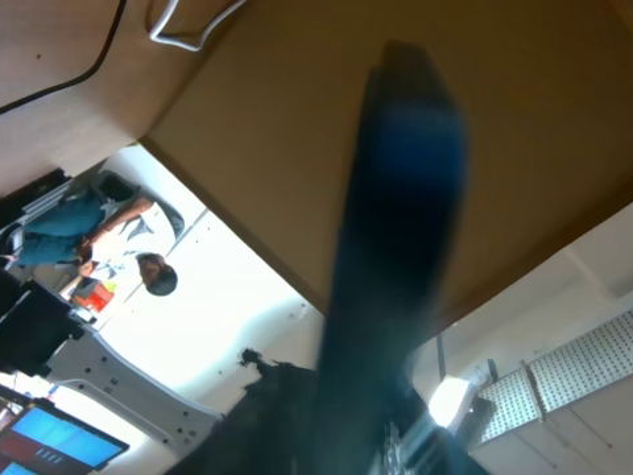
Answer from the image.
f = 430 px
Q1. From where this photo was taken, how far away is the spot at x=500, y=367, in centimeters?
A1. 303.2 centimeters

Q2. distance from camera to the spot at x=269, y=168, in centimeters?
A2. 92.3 centimeters

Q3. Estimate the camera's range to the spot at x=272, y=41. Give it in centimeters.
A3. 80.6 centimeters

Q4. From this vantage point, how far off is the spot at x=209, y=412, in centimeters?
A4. 52.6 centimeters

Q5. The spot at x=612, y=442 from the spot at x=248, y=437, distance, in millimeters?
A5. 3496 millimeters

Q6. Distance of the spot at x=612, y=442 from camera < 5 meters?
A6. yes

